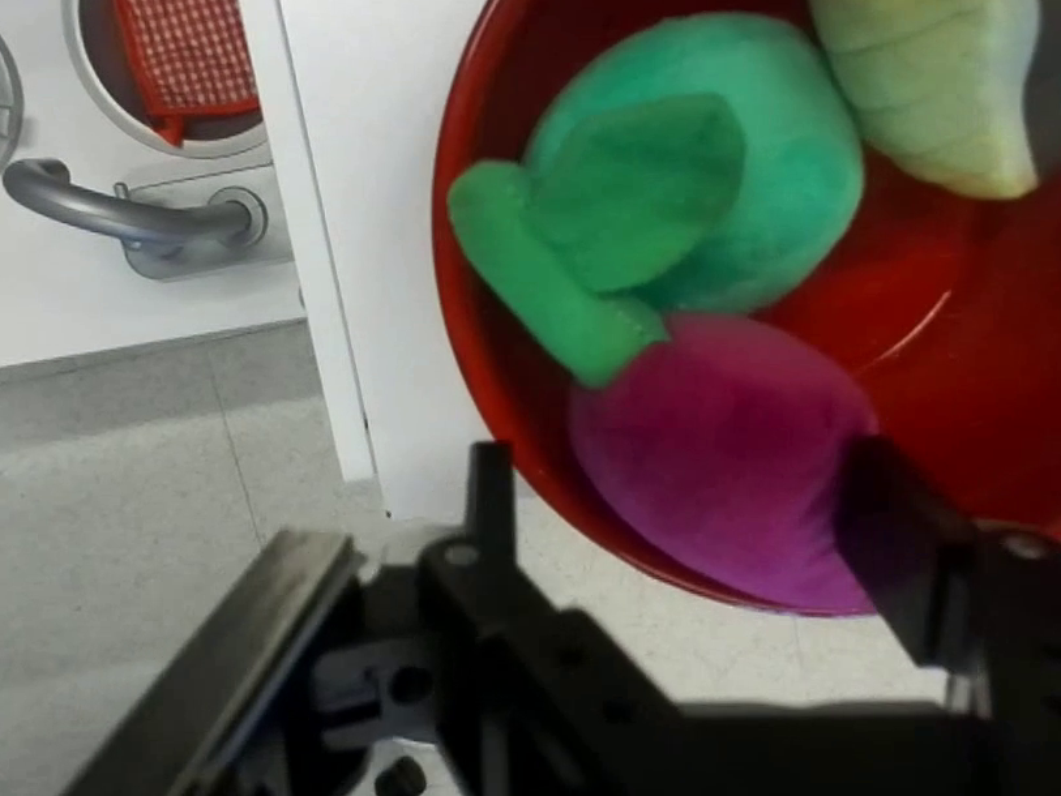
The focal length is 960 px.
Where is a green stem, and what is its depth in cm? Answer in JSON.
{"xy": [553, 274], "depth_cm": 16.6}
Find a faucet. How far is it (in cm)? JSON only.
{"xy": [125, 215], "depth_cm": 46.0}
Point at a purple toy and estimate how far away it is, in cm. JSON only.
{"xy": [727, 444], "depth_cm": 16.3}
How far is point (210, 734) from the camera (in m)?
0.090
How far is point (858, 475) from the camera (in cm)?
16.1
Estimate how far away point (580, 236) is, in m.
0.159
